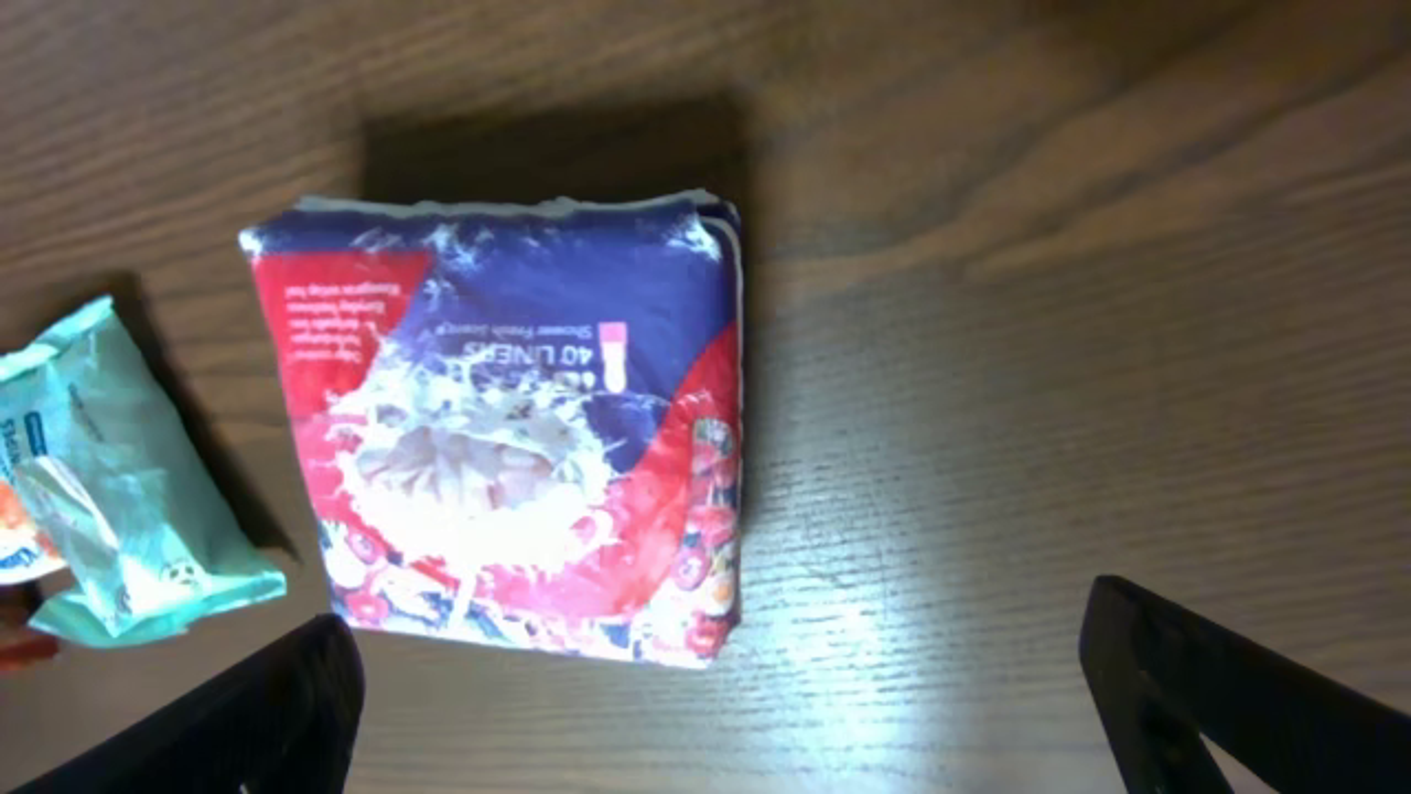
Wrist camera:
Operator: If this photo were mirrored top-to-bottom, would the packet at (508, 338) appear on the left or right of the green wipes pack at (104, 473)?
Robot: Right.
Operator: If a scanner bar swept this photo starting at its right side, which would it pass over sooner, the green wipes pack at (104, 473) or the packet at (508, 338)?
Robot: The packet.
